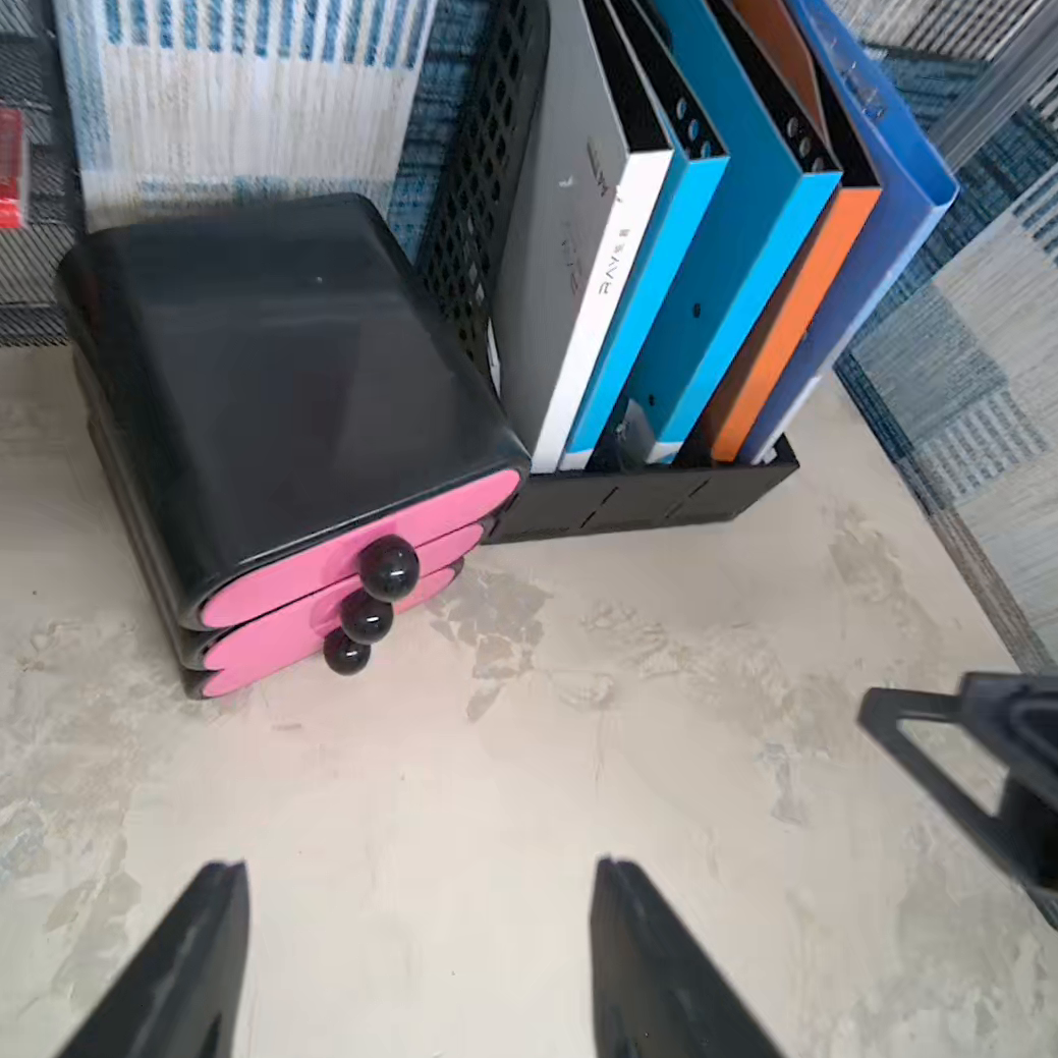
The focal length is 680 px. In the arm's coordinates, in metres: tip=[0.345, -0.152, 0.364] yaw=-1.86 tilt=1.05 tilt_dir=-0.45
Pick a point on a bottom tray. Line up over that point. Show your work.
Bottom tray: at (574, 502)
Going straight down, the gripper lands at: (266, 953)
Offset right in the image ≈ 0.184 m
Offset up in the image ≈ 0.261 m
Image right, in the arm's axes = (cos(yaw), sin(yaw)) = (cos(-1.86), sin(-1.86)) = (-0.285, -0.958)
Image up, in the arm's axes = (-sin(yaw), cos(yaw)) = (0.958, -0.285)
Move = offset right × image right + offset up × image up = 0.184 × (-0.285, -0.958) + 0.261 × (0.958, -0.285) = (0.198, -0.251) m
New position = tip + move = (0.345, -0.152) + (0.198, -0.251) = (0.543, -0.403) m
Length of the move = √(0.198² + (-0.251)²) = 0.320 m
Already lined up (within 0.02 m)? 0.320 ≥ 0.02, so no
